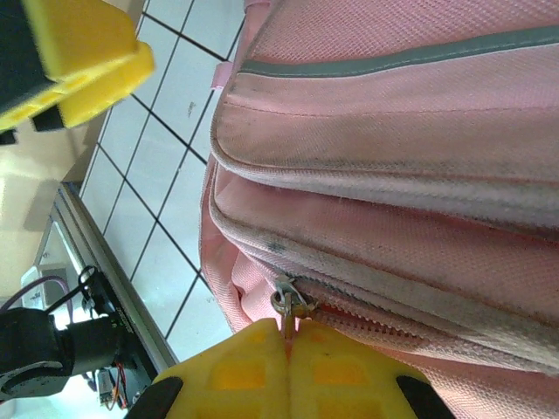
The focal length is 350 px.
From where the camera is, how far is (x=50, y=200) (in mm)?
619

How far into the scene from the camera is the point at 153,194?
1.401ft

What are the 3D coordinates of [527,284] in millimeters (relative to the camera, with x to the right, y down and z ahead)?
(59, 17, 81)

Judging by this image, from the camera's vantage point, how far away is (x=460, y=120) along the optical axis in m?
0.107

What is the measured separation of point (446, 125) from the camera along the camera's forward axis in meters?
0.109

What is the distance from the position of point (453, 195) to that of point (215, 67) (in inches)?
13.07

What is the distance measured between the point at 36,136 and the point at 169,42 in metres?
0.293

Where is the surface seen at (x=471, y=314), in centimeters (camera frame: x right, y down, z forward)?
(4.7, 2.5, 8.4)

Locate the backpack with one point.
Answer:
(402, 131)

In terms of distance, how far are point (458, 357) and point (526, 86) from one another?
8.1 centimetres

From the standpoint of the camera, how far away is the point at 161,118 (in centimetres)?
42.4

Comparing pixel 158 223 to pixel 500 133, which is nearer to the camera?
pixel 500 133

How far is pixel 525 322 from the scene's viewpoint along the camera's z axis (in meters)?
0.078

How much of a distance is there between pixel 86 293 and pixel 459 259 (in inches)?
20.30

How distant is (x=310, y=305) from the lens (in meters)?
0.104

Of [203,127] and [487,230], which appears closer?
[487,230]

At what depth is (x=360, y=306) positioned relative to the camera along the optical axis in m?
0.099

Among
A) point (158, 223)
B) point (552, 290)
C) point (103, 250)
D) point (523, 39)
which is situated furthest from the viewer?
point (103, 250)
